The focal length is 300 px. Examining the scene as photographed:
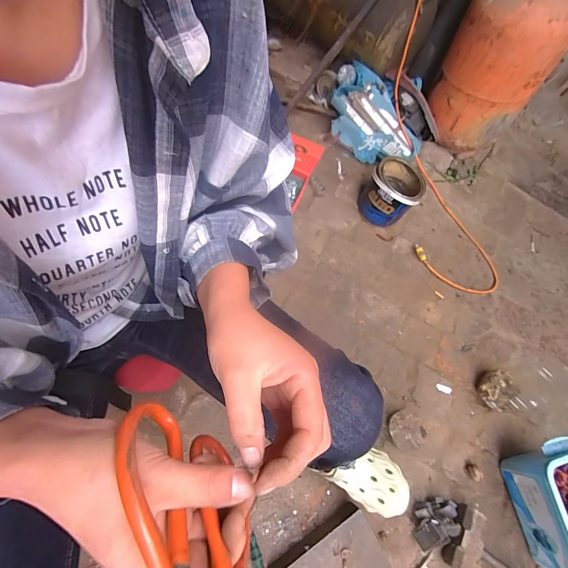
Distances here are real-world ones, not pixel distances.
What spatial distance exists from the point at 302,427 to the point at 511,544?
86.0 cm

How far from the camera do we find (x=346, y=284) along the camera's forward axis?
90.3 cm

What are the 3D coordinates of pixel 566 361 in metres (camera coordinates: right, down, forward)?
(0.836, 0.231, 0.894)

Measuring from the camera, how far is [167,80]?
0.562ft

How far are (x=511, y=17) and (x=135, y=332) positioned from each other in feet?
4.041

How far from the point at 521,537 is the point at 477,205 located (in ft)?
3.285

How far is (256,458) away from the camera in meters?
0.188

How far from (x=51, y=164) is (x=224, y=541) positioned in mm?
248

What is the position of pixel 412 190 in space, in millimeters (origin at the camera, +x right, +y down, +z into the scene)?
(409, -297, 960)

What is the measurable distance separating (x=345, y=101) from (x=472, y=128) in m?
0.458

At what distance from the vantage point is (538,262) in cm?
105.3

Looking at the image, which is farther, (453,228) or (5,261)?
(453,228)

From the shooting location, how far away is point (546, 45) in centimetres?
84.6

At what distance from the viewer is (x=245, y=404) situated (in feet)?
0.621

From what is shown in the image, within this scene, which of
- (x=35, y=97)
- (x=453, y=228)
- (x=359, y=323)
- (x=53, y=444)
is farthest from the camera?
(x=453, y=228)

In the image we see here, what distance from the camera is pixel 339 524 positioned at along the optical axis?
0.617 m

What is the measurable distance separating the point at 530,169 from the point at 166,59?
1.598 m

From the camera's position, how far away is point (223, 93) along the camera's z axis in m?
0.263

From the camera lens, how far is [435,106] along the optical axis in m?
1.091

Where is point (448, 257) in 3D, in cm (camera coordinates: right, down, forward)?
(54.9, -8.9, 100.4)

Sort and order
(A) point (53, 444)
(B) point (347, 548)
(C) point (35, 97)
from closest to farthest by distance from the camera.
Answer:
1. (C) point (35, 97)
2. (A) point (53, 444)
3. (B) point (347, 548)

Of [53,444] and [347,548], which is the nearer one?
[53,444]

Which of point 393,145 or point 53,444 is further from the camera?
point 393,145
